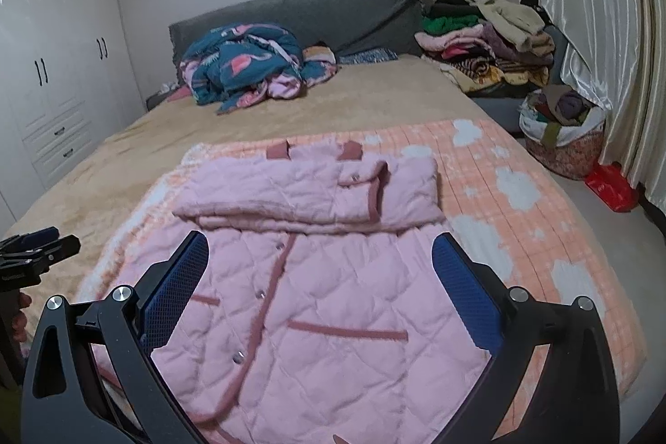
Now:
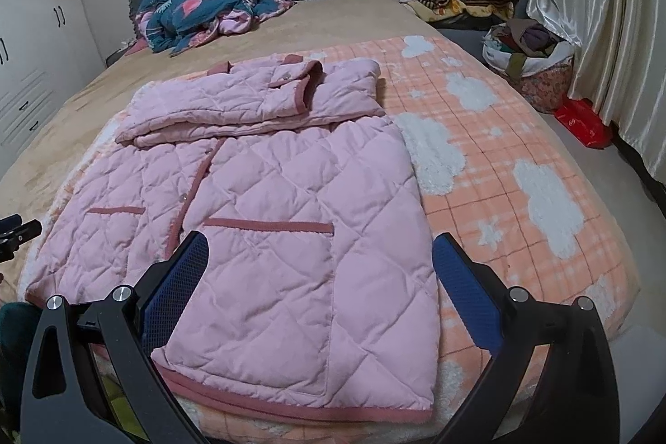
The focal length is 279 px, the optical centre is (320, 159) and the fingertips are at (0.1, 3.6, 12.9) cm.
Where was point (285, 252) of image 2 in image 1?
[367, 356]
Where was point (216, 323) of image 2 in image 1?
[306, 413]
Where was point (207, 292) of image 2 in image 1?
[296, 388]
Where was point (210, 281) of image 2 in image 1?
[299, 378]
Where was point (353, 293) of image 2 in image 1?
[423, 388]
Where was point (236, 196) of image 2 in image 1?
[317, 301]
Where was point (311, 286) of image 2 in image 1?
[390, 383]
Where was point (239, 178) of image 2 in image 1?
[318, 283]
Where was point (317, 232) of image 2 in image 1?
[394, 339]
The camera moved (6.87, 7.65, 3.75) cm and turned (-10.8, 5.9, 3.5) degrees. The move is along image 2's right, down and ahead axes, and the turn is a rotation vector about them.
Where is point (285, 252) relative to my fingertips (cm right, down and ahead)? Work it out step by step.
Match in image 1: (367, 356)
Lens distortion: too large to triangulate
Depth by eye ≈ 24.9 cm
Right of the camera ≈ -3.3 cm
Down from the camera ≈ 8.8 cm
Offset = (right, down, depth) - fingertips = (-3.3, 8.8, 24.9) - (0.1, 3.6, 12.9) = (-3.4, 5.2, 12.0) cm
Between the fingers? no
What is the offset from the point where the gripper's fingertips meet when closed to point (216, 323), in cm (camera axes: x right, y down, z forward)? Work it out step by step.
Match in image 1: (306, 413)
Lens distortion: too large to triangulate
Depth by eye ≈ 19.8 cm
Right of the camera ≈ -9.0 cm
Down from the camera ≈ 14.2 cm
Offset = (right, down, depth) - fingertips = (-9.0, 14.2, 19.8) - (0.1, 3.6, 12.9) = (-9.1, 10.6, 6.9) cm
Between the fingers? no
